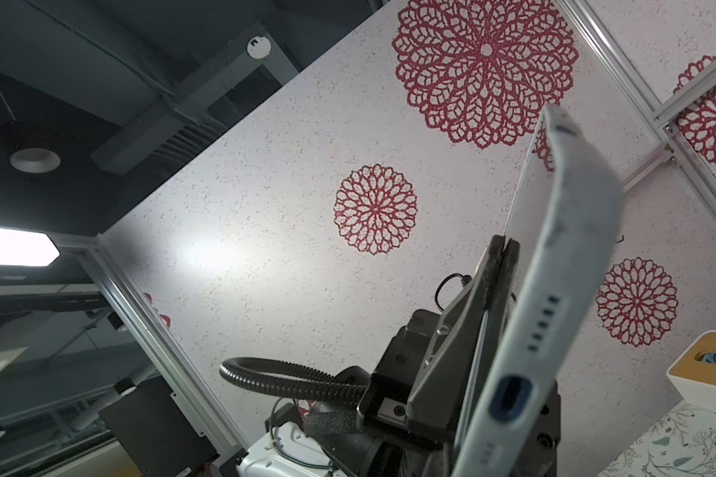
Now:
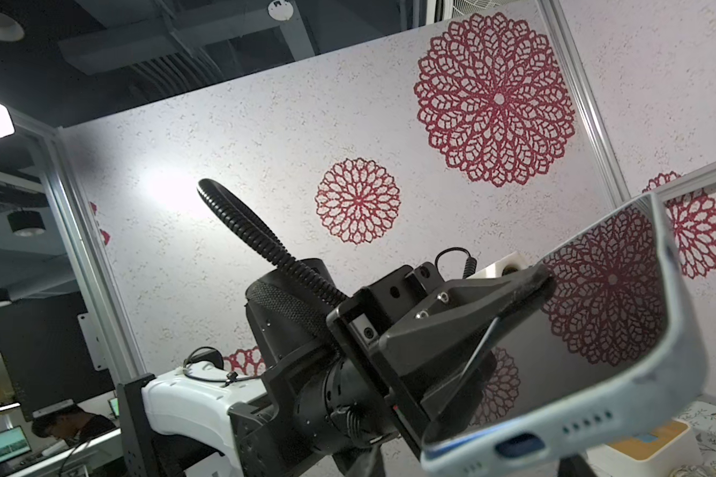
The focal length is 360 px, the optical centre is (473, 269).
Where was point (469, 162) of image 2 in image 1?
[473, 130]
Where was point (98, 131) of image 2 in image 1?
[129, 226]
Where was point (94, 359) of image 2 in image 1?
[195, 427]
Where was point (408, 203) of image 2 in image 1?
[424, 195]
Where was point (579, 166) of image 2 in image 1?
[593, 90]
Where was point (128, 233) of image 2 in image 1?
[183, 310]
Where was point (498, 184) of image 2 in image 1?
[510, 142]
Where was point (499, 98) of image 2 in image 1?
[486, 49]
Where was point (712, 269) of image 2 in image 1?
out of view
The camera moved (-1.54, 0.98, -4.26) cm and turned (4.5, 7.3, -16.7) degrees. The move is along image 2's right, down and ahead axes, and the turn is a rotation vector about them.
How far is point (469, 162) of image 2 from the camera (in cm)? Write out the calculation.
Match in image 1: (473, 130)
Lens distortion: small, but non-square pixels can throw off triangulation
Depth ≈ 79.5 cm
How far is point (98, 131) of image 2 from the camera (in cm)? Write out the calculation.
Match in image 1: (129, 226)
Lens distortion: small, but non-square pixels can throw off triangulation
Depth ≈ 66.9 cm
